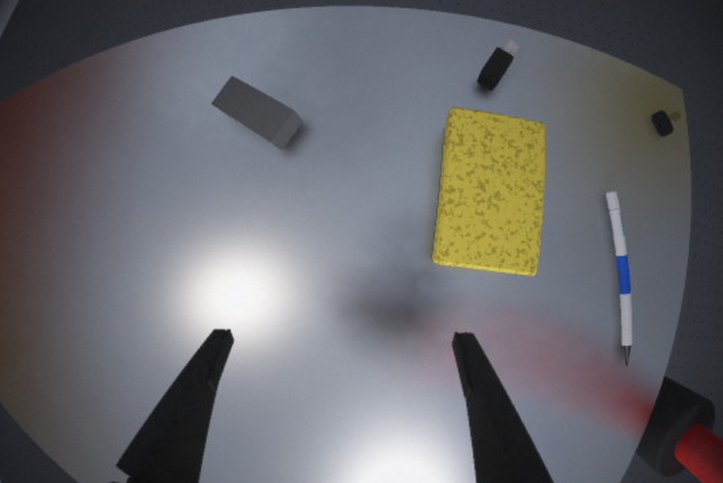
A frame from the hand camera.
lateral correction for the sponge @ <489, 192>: Right
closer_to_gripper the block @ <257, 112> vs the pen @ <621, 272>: The block
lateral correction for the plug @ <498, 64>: Right
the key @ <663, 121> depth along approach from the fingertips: 136 millimeters
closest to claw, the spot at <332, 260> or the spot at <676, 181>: The spot at <332, 260>
